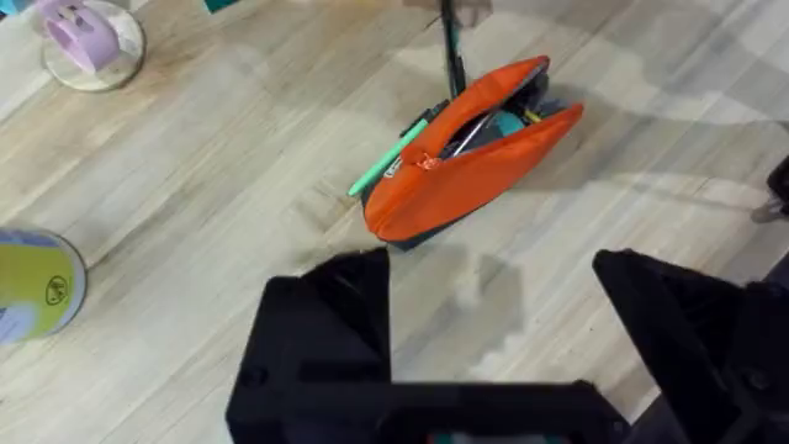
Of the bag and the wooden coaster, the more remote from the camera is the wooden coaster.
